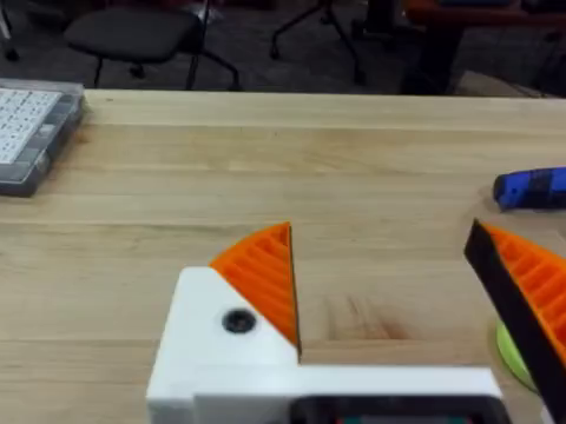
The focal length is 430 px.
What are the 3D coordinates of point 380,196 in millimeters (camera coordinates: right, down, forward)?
(122, -20, 540)

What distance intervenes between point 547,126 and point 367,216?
277 millimetres

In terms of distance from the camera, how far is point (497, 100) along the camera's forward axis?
0.575 meters

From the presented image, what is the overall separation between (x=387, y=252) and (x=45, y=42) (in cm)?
257.1

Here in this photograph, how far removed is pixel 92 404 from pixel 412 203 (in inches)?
17.39

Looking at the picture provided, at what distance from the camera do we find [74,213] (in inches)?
19.84

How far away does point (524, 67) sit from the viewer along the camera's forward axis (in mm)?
2535

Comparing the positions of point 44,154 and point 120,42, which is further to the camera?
point 120,42

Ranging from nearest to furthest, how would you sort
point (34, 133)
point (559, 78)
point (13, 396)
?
point (13, 396) < point (34, 133) < point (559, 78)

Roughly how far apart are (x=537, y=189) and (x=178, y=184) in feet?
1.386

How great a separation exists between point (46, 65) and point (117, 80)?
0.447m

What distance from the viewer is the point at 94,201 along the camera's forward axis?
0.508 metres

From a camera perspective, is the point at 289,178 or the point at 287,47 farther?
the point at 287,47

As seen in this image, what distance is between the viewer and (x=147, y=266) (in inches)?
19.76

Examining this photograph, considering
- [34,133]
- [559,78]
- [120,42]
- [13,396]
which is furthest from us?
[559,78]

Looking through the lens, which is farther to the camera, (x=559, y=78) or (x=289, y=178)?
(x=559, y=78)

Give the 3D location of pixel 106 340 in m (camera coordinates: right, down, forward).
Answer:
(-0.201, 0.147, 0.485)

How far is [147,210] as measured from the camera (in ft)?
1.681

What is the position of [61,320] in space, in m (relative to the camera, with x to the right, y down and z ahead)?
(-0.251, 0.124, 0.484)

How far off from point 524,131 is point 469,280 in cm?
21.5

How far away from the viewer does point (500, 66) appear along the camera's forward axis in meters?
2.532

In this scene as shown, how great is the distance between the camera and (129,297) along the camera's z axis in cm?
49.5

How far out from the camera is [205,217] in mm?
517
